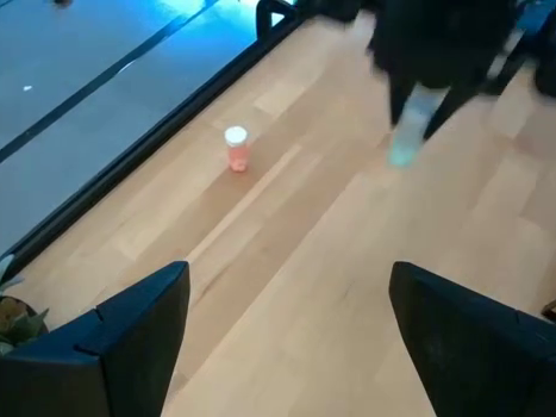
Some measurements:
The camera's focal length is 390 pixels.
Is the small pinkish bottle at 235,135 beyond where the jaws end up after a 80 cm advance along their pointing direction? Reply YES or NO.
NO

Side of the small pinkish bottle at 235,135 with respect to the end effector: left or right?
left

